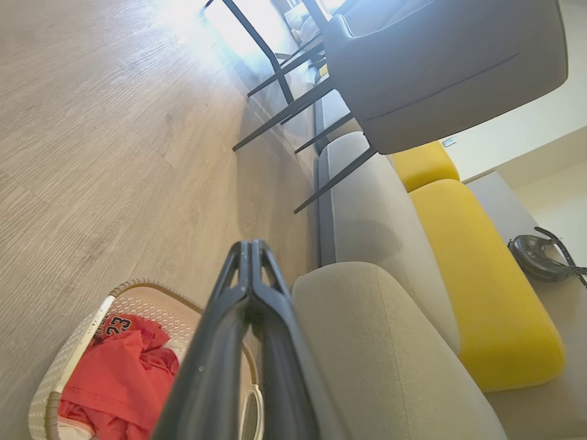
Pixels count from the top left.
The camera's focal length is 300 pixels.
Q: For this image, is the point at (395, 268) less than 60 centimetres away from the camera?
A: No
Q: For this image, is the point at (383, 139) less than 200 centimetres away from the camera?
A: Yes
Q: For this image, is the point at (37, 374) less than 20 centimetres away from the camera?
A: No
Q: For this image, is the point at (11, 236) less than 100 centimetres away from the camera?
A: Yes
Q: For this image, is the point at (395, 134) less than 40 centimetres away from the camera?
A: No
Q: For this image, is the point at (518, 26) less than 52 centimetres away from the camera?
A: No
